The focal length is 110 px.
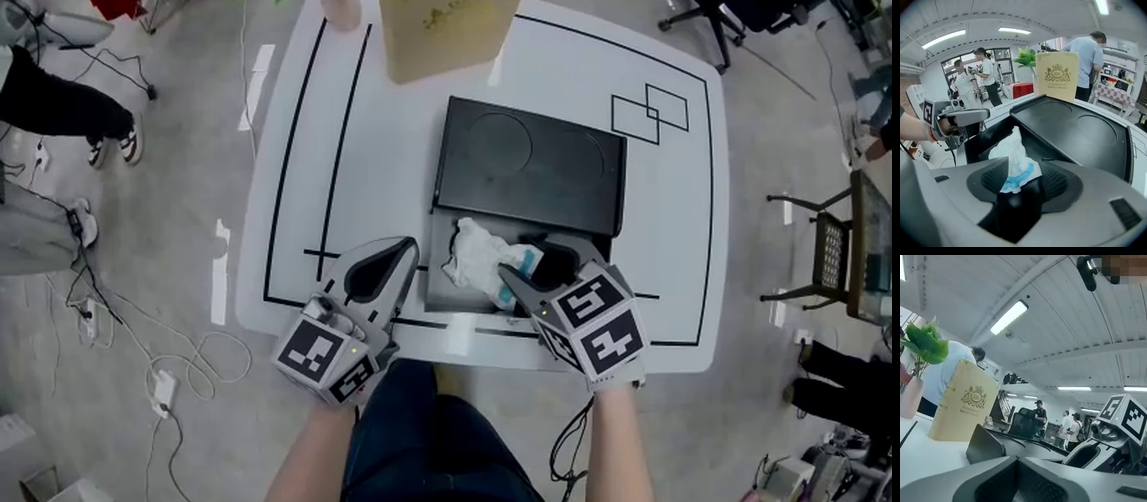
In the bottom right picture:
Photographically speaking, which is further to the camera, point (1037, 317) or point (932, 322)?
point (1037, 317)

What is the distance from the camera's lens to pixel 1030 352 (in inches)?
140.51

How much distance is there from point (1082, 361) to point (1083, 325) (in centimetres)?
121.0

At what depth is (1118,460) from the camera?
127 mm

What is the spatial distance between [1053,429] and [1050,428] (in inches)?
6.00

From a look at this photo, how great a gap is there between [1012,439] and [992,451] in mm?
128

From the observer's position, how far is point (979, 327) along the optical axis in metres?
2.852

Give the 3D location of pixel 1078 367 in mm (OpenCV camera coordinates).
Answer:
(1683, -355, 3358)

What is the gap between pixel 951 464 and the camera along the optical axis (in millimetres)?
154

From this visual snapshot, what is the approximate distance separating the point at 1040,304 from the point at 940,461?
2474 mm

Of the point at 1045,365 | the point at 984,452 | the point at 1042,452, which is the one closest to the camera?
the point at 984,452

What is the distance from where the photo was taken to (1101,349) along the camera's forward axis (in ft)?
7.471

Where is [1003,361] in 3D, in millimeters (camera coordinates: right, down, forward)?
(-764, -638, 4297)

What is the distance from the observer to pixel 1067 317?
6.757 feet

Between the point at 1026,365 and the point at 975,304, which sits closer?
the point at 975,304

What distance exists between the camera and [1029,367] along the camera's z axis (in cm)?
406.4

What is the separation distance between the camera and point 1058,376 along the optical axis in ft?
14.111

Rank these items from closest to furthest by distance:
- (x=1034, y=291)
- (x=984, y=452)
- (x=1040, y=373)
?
1. (x=984, y=452)
2. (x=1034, y=291)
3. (x=1040, y=373)

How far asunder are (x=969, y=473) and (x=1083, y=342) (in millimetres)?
2928

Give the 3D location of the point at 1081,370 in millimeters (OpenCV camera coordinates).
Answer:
(1799, -293, 3378)

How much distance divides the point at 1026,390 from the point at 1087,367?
2488 millimetres

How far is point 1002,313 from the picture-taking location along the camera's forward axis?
92.50 inches

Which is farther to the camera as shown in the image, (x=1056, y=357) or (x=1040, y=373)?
(x=1040, y=373)
